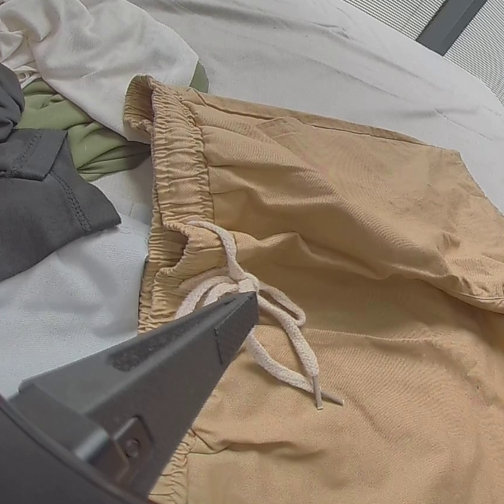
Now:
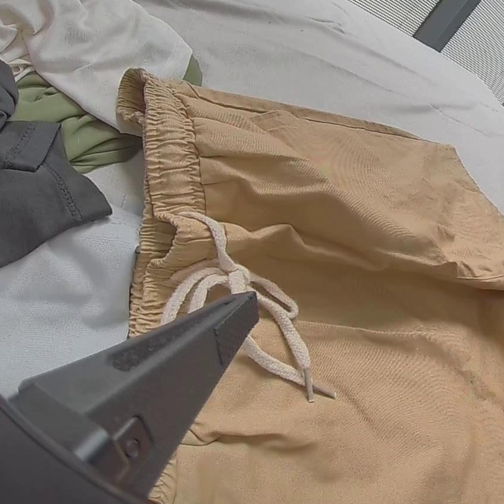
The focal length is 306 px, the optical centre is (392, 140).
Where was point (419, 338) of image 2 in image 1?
[425, 343]
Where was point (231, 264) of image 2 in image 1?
[241, 273]
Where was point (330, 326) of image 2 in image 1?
[337, 334]
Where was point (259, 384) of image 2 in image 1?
[269, 392]
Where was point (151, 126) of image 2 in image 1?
[159, 134]
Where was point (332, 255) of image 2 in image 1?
[340, 263]
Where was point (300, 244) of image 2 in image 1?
[307, 252]
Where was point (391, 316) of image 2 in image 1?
[399, 323]
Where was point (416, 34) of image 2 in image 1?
[419, 38]
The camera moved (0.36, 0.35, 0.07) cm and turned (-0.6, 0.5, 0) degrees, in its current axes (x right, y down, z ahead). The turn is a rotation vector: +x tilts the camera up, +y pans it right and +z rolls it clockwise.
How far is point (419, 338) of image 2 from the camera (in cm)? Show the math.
In image 1: (425, 343)
Lens distortion: too large to triangulate
Estimated depth: about 21.6 cm
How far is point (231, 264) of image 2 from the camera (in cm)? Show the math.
In image 1: (241, 273)
Lens distortion: too large to triangulate
Estimated depth: about 14.1 cm
